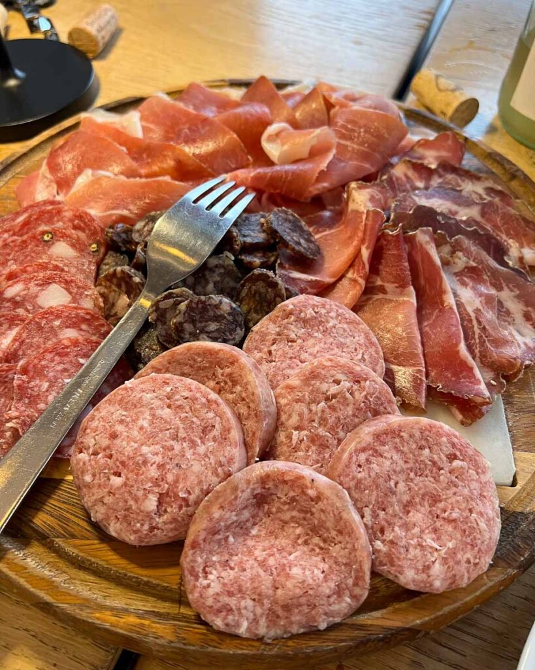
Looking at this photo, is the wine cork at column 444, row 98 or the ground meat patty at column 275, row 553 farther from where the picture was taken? the wine cork
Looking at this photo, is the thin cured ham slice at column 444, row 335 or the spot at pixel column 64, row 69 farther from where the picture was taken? the spot at pixel column 64, row 69
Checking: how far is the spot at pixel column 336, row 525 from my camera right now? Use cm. 25.7cm
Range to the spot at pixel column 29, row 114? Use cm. 45.4cm
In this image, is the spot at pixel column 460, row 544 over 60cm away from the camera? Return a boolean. false
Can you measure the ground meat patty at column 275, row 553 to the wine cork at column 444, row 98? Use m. 0.300m
